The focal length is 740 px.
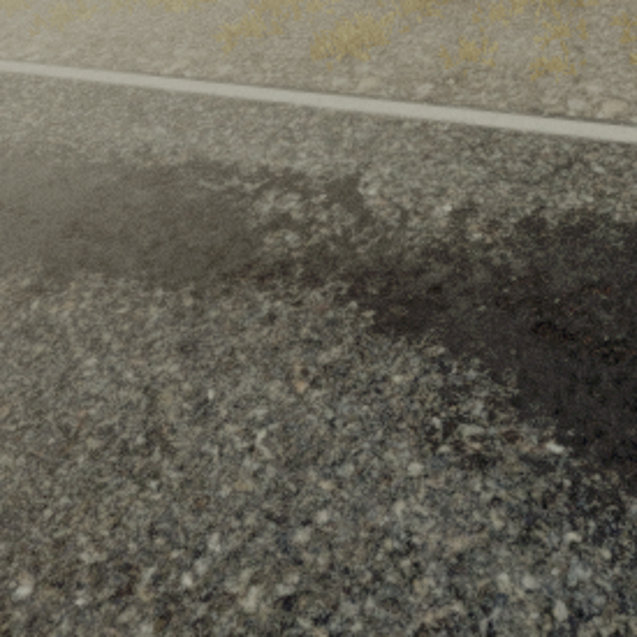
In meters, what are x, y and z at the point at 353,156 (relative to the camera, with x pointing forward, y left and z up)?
(4.97, -0.23, 1.10)

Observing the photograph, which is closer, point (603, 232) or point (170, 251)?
point (603, 232)

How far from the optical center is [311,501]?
3.51 metres

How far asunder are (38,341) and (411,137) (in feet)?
8.20

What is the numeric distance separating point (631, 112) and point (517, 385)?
229 cm

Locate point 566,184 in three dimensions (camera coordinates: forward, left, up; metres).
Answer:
(4.16, -1.46, 0.78)

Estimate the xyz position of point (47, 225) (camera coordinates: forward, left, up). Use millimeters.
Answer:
(5478, 1764, 681)

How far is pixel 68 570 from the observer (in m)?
3.75

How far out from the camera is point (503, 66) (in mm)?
5356

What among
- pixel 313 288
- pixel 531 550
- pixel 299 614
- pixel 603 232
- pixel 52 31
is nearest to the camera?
pixel 531 550

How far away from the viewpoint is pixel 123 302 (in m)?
4.72

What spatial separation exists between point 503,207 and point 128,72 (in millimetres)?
4064

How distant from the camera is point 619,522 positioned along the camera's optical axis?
9.67 ft

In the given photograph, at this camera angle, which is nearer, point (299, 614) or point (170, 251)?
point (299, 614)

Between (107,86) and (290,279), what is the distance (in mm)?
3317

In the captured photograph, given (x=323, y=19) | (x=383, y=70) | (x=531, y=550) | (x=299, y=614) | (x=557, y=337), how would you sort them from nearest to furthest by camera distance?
1. (x=531, y=550)
2. (x=299, y=614)
3. (x=557, y=337)
4. (x=383, y=70)
5. (x=323, y=19)

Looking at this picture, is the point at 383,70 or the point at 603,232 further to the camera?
the point at 383,70

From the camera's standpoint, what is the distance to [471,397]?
3.52 metres

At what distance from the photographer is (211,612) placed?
134 inches

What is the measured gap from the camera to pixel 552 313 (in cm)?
363

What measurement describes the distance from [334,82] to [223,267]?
2.10 meters

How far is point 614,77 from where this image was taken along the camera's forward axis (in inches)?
191

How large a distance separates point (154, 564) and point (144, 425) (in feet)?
2.34
